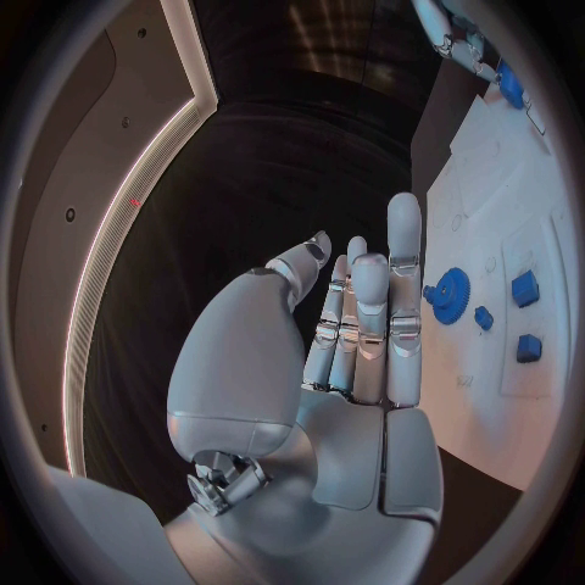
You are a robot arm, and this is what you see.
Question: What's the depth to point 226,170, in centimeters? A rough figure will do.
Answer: Roughly 87 centimeters

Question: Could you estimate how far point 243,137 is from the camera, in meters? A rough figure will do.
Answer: Roughly 0.95 meters

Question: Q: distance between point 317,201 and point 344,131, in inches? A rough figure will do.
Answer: Roughly 22 inches

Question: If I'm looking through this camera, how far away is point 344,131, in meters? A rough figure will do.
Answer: Roughly 0.87 meters

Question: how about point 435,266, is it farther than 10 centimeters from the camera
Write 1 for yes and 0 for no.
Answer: 1

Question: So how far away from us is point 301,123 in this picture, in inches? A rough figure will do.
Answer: Roughly 36 inches

